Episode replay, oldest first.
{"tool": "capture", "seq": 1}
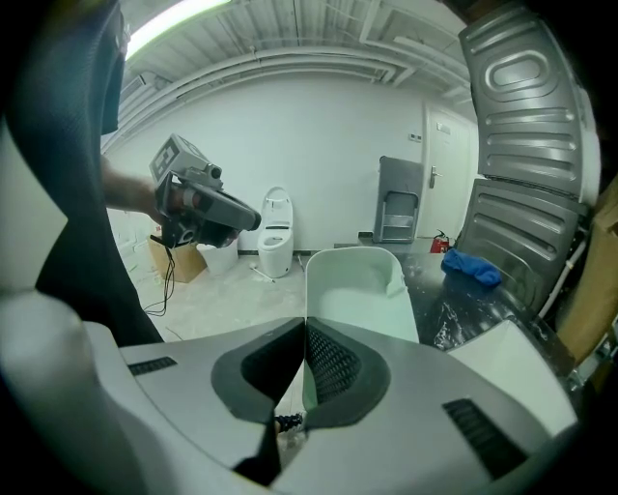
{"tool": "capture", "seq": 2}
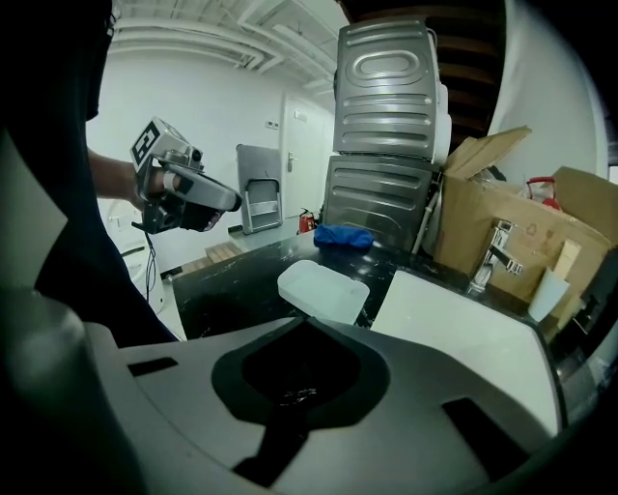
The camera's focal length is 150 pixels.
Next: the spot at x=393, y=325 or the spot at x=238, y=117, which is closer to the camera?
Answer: spot at x=393, y=325
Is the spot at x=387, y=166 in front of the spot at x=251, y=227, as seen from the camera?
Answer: Yes
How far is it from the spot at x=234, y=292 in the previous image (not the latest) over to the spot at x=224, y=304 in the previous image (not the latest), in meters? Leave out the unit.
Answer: 0.18
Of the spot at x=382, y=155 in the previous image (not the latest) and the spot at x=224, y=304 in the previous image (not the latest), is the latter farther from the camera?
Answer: No
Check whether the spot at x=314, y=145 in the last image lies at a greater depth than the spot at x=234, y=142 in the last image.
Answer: Yes
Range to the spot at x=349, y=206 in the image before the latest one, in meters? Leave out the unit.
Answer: 1.89
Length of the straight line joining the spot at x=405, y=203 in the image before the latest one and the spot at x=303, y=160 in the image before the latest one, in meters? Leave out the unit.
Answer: 1.42
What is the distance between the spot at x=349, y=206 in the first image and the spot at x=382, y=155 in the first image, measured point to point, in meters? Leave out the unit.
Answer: 0.84
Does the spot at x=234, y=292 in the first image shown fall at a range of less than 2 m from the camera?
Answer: Yes
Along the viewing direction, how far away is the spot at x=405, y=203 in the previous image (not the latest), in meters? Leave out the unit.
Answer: 1.69
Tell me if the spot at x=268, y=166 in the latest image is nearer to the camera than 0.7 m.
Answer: No
